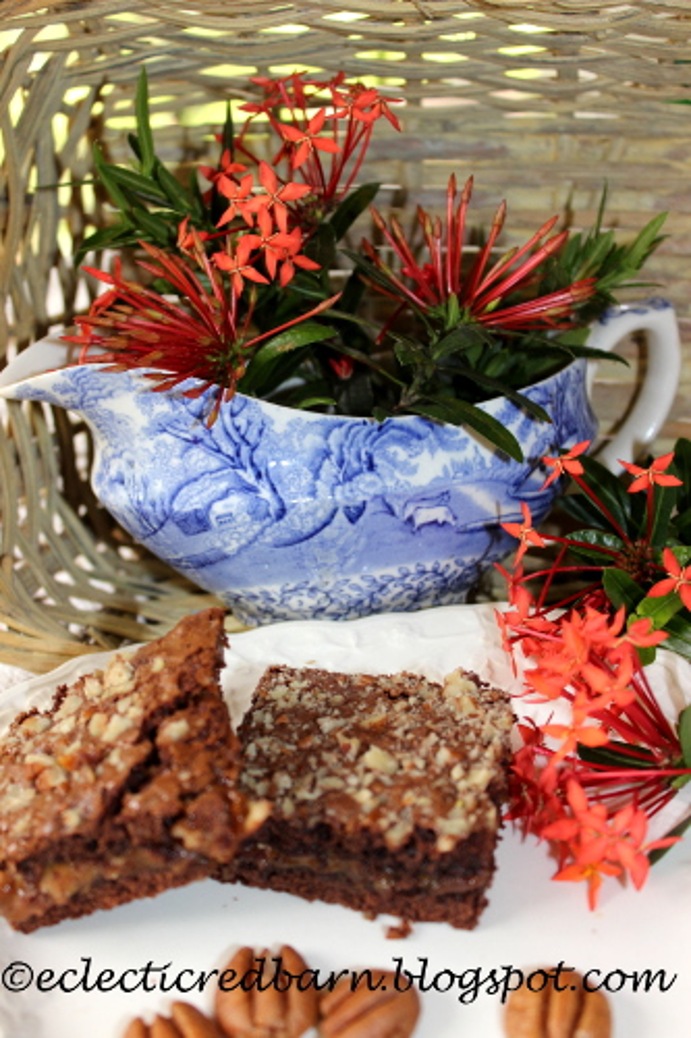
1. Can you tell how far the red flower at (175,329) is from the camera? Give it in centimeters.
Roughly 42.9 centimeters from the viewpoint.
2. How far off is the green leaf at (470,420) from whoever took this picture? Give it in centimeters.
It's about 44.2 centimeters away.
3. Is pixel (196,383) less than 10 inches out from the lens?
no
